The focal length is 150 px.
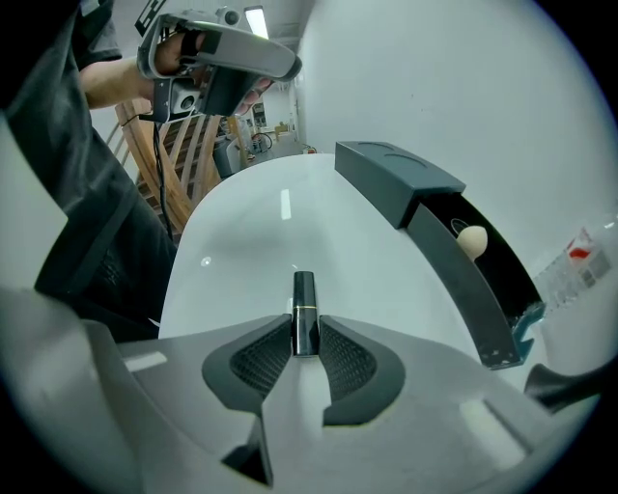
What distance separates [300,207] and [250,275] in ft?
0.45

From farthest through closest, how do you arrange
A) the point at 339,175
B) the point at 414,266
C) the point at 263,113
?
1. the point at 263,113
2. the point at 339,175
3. the point at 414,266

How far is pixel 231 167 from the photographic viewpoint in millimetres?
2001

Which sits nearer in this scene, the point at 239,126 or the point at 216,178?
the point at 216,178

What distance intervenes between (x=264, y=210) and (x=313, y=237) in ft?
0.35

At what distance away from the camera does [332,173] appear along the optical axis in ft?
1.09

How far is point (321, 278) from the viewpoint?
15.5cm

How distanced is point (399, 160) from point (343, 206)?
0.448ft

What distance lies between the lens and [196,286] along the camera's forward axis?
15.1 cm

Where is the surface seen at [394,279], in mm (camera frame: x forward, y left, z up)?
(147, -97, -37)

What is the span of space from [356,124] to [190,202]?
132.0cm

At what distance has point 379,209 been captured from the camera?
222mm

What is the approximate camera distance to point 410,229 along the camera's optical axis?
18.3 cm

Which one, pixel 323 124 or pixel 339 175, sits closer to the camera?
pixel 339 175

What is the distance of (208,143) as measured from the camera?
4.775 feet

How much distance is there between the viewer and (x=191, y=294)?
0.14m

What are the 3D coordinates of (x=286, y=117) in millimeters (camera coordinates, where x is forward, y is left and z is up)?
(3948, 734, 4357)

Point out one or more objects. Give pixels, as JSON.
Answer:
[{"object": "thin gold band", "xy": [305, 307]}]
